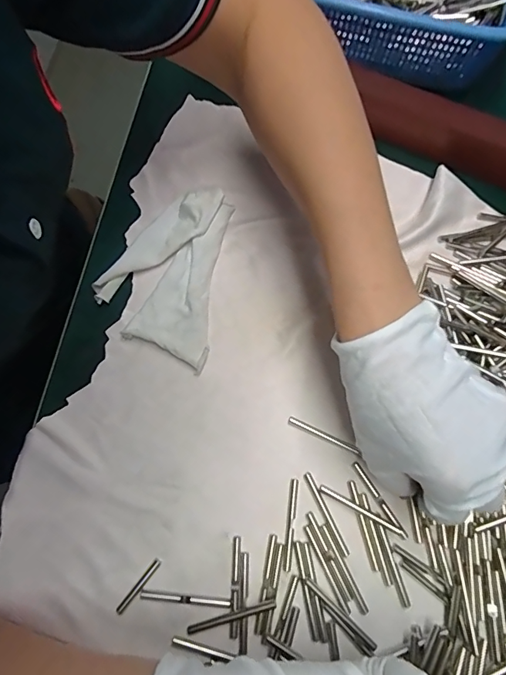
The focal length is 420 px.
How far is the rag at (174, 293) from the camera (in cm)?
31.4
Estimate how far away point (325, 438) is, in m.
0.283
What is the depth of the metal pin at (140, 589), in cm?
25.3
